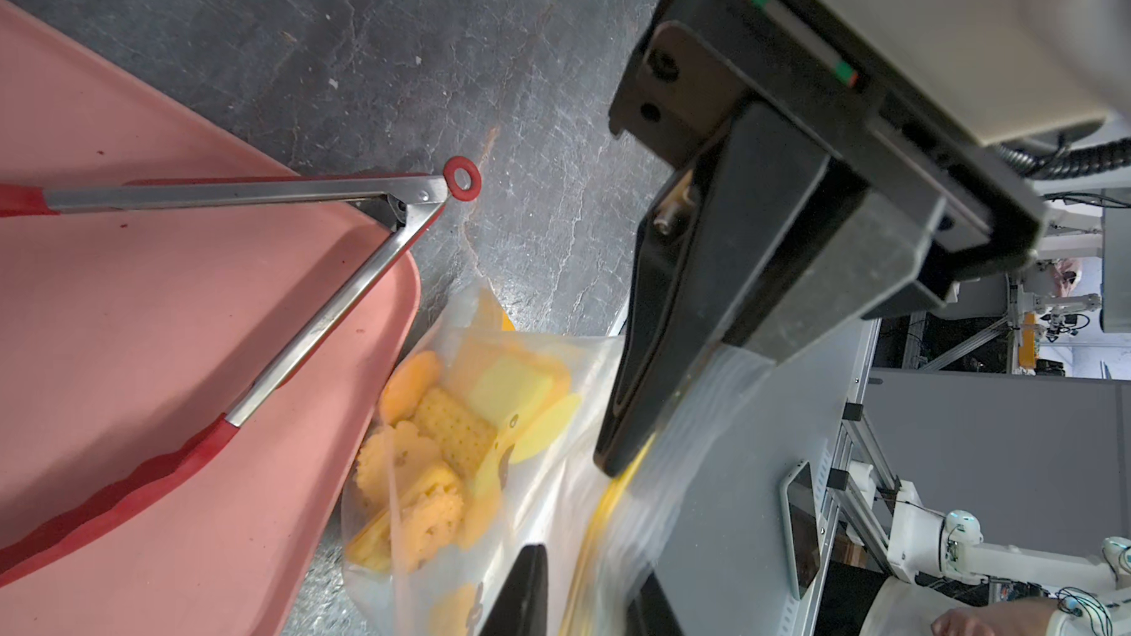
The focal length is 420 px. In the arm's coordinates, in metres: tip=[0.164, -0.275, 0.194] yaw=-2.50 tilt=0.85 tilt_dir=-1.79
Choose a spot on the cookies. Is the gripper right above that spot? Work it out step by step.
Cookies: pixel (417, 464)
Going straight down, the gripper lands at: (580, 569)
Gap right in the picture ≈ 0.010 m (as if seen from straight overhead; perspective puts the point's pixel left of the landing spot)
Gap up in the picture ≈ -0.004 m
Picture right, in the arm's axes = (cos(yaw), sin(yaw)) = (cos(-2.50), sin(-2.50)) = (-0.801, -0.598)
Picture up, in the arm's axes = (-sin(yaw), cos(yaw)) = (0.598, -0.801)
Move = gap right × picture right + gap up × picture up = 0.010 × (-0.801, -0.598) + (-0.004) × (0.598, -0.801) = (-0.010, -0.003) m
Goal = tip + move = (0.164, -0.275) + (-0.010, -0.003) = (0.154, -0.278) m
Distance to move = √((-0.010)² + (-0.003)²) = 0.010 m
Lined up (within 0.02 m)? 0.010 < 0.02, so yes
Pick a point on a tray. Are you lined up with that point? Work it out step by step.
Tray: pixel (136, 358)
Going straight down, the gripper lands at: (580, 569)
Gap right in the picture ≈ -0.089 m
Gap up in the picture ≈ 0.045 m
Picture right, in the arm's axes = (cos(yaw), sin(yaw)) = (cos(-2.50), sin(-2.50)) = (-0.801, -0.598)
Picture up, in the arm's axes = (-sin(yaw), cos(yaw)) = (0.598, -0.801)
Move = gap right × picture right + gap up × picture up = -0.089 × (-0.801, -0.598) + 0.045 × (0.598, -0.801) = (0.098, 0.017) m
Goal = tip + move = (0.164, -0.275) + (0.098, 0.017) = (0.262, -0.258) m
Distance to move = √(0.098² + 0.017²) = 0.099 m
Lined up (within 0.02 m)? 0.099 ≥ 0.02, so no
